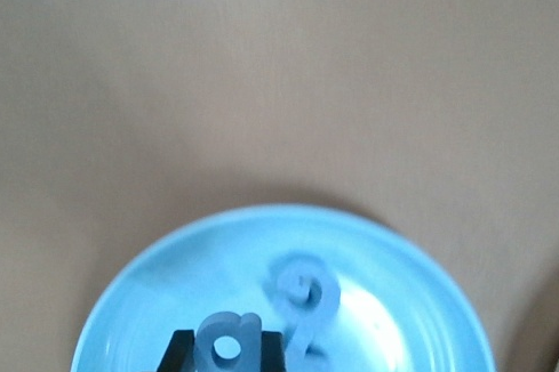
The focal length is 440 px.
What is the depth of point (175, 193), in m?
0.213
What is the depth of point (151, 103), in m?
0.206
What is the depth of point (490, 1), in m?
0.196
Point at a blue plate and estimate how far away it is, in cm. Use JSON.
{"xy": [405, 340], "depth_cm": 21.7}
